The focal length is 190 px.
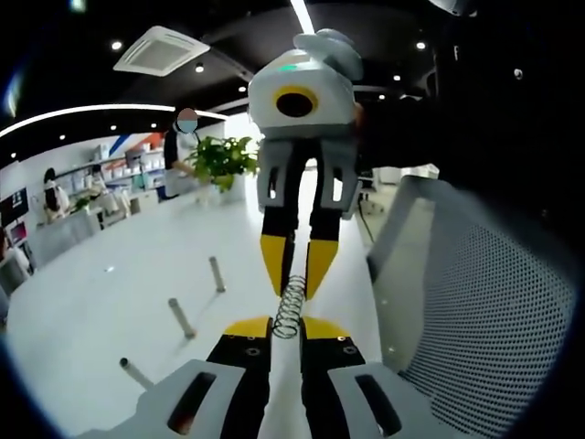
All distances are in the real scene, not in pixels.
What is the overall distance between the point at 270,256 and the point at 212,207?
76.4cm

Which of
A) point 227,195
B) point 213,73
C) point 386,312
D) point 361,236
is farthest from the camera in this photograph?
point 213,73

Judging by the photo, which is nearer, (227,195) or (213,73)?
(227,195)

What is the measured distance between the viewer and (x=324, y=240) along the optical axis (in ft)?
0.436

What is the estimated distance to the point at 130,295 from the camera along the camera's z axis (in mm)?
249

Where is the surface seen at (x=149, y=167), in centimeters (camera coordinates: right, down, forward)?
(-335.9, -140.7, 360.7)

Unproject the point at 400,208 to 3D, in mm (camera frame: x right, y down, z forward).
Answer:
(180, -29, 277)

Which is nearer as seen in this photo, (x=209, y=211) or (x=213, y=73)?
(x=209, y=211)

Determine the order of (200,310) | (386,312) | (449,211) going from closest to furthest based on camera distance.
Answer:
1. (449,211)
2. (386,312)
3. (200,310)

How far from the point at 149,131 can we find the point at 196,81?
2.040m

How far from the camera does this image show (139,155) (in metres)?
3.136

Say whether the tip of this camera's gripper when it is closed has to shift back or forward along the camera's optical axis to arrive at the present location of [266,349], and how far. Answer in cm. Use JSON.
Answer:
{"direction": "back", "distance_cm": 4.4}

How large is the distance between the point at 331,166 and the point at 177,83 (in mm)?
4304

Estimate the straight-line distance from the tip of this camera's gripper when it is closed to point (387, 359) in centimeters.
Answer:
13.3

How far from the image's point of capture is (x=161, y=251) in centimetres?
42.1

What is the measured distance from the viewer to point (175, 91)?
2819 millimetres

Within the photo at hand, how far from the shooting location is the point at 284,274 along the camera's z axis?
14.1cm

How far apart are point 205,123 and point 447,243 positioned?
615.0cm

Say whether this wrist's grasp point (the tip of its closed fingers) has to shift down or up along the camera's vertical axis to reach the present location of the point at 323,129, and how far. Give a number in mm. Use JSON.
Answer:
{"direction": "up", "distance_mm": 133}

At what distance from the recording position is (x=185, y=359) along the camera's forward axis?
0.506 feet

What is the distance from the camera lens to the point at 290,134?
0.146 m

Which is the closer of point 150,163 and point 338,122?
point 338,122

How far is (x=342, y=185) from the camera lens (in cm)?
13.7

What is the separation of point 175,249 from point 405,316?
499mm

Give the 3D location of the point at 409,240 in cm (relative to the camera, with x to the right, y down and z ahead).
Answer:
(17.2, 2.1, 23.9)

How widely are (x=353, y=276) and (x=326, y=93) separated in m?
0.263

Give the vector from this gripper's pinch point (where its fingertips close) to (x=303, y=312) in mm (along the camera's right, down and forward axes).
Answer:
(13, 50, 114)
